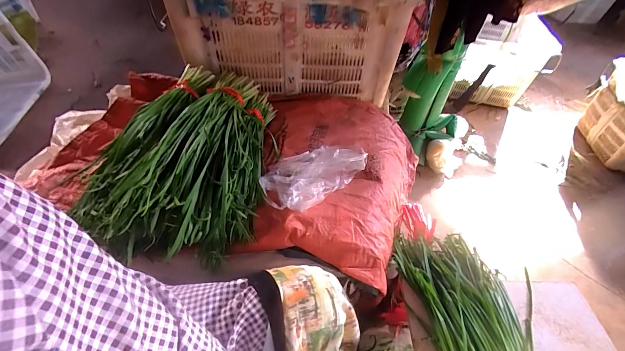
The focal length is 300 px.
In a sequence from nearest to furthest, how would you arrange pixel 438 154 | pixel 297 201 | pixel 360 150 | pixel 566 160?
1. pixel 297 201
2. pixel 360 150
3. pixel 438 154
4. pixel 566 160

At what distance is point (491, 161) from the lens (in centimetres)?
152.0

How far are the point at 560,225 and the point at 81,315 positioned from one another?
5.266 feet

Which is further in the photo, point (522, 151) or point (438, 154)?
point (522, 151)

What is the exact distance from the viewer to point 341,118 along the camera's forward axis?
33.46 inches

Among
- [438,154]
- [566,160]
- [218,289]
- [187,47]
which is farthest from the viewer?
[566,160]

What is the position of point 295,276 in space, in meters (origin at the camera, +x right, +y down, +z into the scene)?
(-0.026, 0.152, 0.448)

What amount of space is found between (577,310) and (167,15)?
110.8 cm

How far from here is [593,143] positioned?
1.543 meters

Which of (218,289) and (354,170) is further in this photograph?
(354,170)

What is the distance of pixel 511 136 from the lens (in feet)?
5.479

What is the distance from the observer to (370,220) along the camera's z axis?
62.1cm

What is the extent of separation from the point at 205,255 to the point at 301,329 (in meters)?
0.237

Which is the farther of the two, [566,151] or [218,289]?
[566,151]

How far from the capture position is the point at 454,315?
576mm

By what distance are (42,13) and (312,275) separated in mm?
2621

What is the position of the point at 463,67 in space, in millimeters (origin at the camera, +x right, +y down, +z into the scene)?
(855, -613, 1684)

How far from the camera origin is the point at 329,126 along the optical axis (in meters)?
0.822

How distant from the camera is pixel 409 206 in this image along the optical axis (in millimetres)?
888

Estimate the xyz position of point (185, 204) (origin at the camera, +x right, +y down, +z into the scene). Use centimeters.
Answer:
(-22.1, 5.1, 51.6)

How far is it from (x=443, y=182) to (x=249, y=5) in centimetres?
110.3

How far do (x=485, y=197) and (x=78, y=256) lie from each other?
4.861ft

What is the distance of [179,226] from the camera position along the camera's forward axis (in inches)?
20.02
